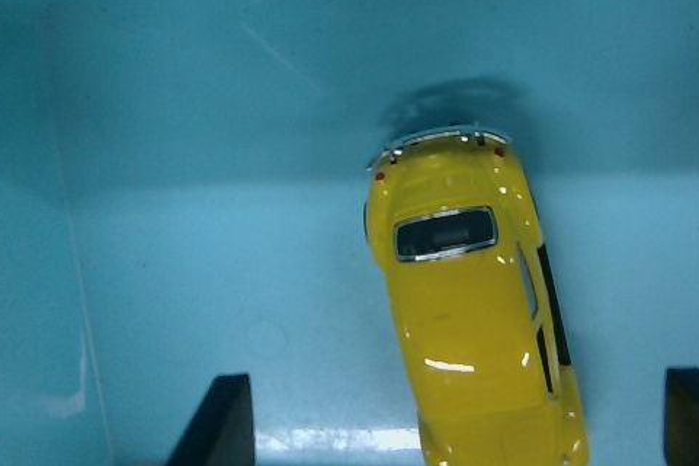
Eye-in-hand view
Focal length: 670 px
hand-cam up/down offset from the tool axis to the yellow beetle car at [454, 235] (centimetres) ... up 3
gripper advance to level with the yellow beetle car at [454, 235] (centimetres) ... 1
